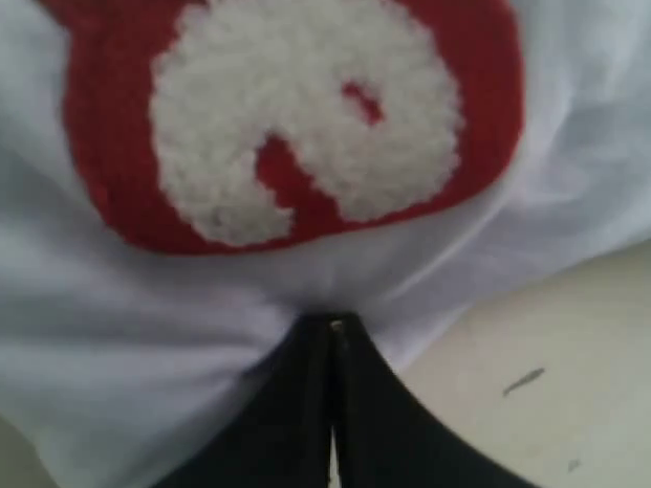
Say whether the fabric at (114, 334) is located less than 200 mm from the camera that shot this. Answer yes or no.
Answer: Yes.
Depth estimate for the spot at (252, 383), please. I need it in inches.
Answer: 4.4
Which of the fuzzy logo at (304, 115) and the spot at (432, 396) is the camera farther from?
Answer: spot at (432, 396)
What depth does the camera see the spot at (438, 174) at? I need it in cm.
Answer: 11.3
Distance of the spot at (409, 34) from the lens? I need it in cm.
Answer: 10.7
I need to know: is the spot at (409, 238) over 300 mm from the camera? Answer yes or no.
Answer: No.
